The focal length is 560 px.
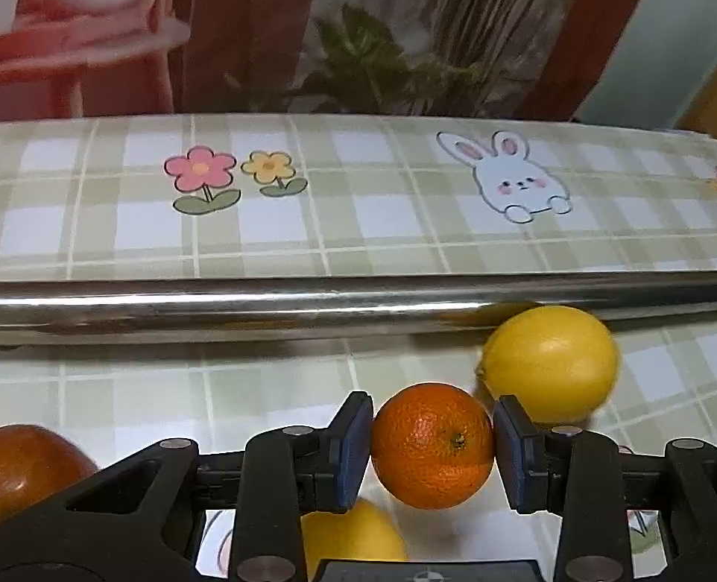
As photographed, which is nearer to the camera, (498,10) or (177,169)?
(177,169)

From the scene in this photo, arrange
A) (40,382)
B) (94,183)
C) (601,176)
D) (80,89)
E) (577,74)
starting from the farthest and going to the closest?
(577,74), (80,89), (601,176), (94,183), (40,382)

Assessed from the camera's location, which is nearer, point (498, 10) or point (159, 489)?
point (159, 489)

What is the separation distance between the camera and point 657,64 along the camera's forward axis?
3.233 ft

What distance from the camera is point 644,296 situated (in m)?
0.29

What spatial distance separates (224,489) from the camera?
96 millimetres

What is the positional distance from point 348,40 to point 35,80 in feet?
1.01

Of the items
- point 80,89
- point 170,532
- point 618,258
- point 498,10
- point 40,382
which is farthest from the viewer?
point 498,10

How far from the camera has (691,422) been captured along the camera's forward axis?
27.0 cm

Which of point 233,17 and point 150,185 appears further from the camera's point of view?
point 233,17

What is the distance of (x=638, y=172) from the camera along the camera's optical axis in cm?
40.6

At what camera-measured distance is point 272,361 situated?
0.25 metres

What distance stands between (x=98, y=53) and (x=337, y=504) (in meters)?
0.48

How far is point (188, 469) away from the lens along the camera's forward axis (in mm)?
91

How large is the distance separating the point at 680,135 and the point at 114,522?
1.870ft

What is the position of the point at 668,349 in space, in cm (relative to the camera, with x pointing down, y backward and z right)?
(3.7, -29.8, 18.5)

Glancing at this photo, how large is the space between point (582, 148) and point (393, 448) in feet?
1.16

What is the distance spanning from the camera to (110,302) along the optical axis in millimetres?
217

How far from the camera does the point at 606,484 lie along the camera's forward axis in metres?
0.08

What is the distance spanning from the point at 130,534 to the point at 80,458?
0.403 ft

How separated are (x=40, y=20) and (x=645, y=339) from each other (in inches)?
20.82

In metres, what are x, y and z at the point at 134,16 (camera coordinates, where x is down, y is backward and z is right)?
(-0.237, -0.423, -0.205)

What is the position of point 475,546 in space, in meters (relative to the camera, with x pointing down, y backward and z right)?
(0.108, -0.214, 0.047)
